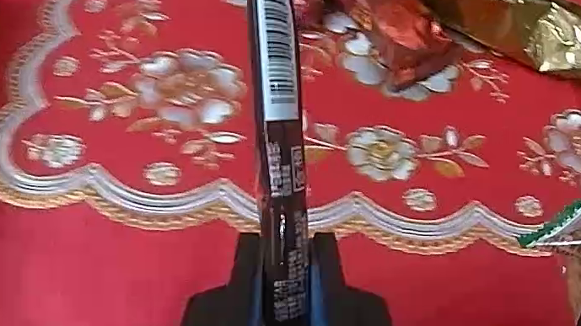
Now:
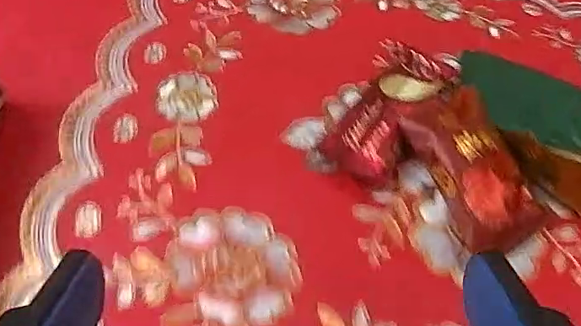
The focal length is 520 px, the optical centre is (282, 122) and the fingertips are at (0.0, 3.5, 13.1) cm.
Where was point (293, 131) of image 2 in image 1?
out of view
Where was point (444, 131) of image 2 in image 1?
out of view
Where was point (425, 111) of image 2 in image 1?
out of view
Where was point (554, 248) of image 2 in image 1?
[470, 73]
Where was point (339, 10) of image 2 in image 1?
out of view
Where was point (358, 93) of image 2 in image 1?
out of view
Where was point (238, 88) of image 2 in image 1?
out of view
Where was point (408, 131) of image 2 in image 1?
out of view
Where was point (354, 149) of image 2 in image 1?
[284, 0]
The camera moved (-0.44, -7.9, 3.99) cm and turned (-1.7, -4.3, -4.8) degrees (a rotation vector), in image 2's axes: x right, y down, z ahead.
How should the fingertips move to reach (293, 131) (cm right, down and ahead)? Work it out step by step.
Match in image 1: out of view, so can't triangulate
Depth by eye ~ 22.5 cm
Right of the camera = (x - centre x) * depth / focal length = (293 - 282) * 22.5 / 520 = 0.5 cm
Down from the camera = (y - centre y) * depth / focal length = (131 - 122) * 22.5 / 520 = 0.4 cm
From the fingertips = (right, down, depth) - fingertips = (0.5, 0.4, 22.5) - (0.0, 3.5, 13.1) = (0.5, -3.1, 9.4) cm
If I closed now, would that point be between the fingertips? no
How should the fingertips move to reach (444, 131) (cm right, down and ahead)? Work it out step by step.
Match in image 1: out of view, so can't triangulate
Depth by eye ~ 20.6 cm
Right of the camera ~ 6.7 cm
Down from the camera ~ 0.4 cm
From the fingertips = (right, down, depth) - fingertips = (6.7, 0.4, 20.6) - (0.0, 3.5, 13.1) = (6.7, -3.1, 7.5) cm
If I closed now, would that point be between the fingertips? no
